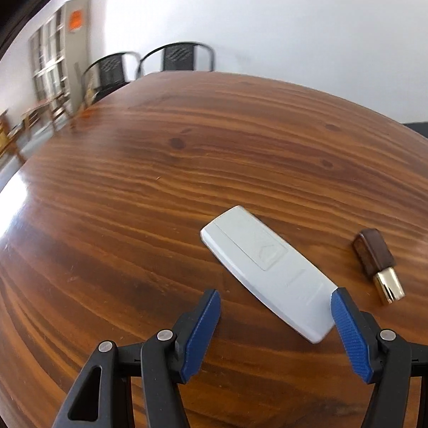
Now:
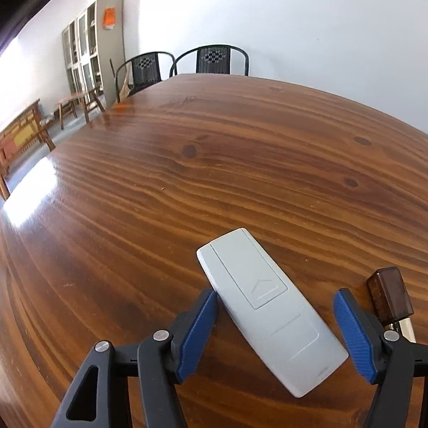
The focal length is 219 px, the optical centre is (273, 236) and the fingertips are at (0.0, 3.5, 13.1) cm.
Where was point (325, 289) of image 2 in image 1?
[318, 251]
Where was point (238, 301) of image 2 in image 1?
[247, 266]
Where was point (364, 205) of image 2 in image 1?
[341, 182]
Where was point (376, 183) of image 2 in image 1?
[349, 164]
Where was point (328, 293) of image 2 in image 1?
[321, 255]
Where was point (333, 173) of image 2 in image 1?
[310, 156]
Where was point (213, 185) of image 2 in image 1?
[205, 171]
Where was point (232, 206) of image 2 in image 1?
[226, 188]
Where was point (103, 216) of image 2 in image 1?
[101, 208]
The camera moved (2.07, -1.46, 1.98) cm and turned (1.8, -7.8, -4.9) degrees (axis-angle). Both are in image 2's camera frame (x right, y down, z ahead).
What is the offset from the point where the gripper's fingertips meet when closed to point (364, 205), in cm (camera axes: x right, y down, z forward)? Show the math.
In image 1: (341, 182)
Lens distortion: too large to triangulate
Depth by eye ≈ 19.1 cm
Right of the camera ≈ 8.5 cm
Down from the camera ≈ -2.9 cm
Offset = (right, down, depth) − fingertips = (8.5, -2.9, 19.1) − (0.0, 3.5, 13.1) = (8.5, -6.4, 6.0) cm
If I closed now, would that point be between the fingertips? no
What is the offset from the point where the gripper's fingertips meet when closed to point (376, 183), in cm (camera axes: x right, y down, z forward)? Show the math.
In image 1: (349, 164)
Lens distortion: too large to triangulate
Depth by eye ≈ 21.4 cm
Right of the camera ≈ 11.2 cm
Down from the camera ≈ -5.7 cm
Offset = (right, down, depth) − fingertips = (11.2, -5.7, 21.4) − (0.0, 3.5, 13.1) = (11.2, -9.2, 8.3) cm
If I closed now, would that point be between the fingertips? no
